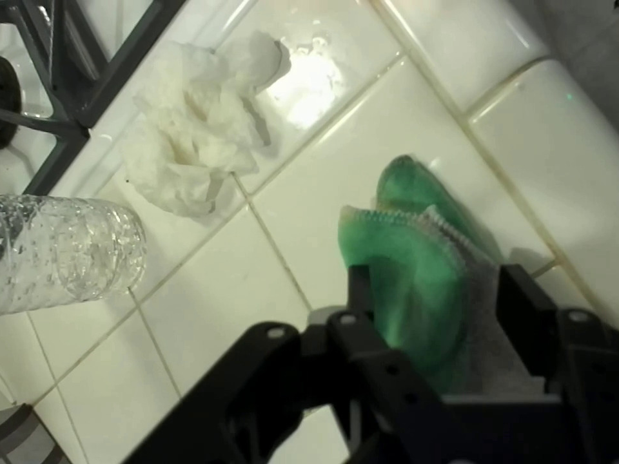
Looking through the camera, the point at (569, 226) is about 6.9 inches away.
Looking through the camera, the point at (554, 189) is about 7.0 inches away.
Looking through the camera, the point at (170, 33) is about 12.2 inches away.
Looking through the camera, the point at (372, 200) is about 8.8 inches away.
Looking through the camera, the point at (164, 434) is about 3.5 inches away.
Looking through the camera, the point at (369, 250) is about 6.9 inches away.
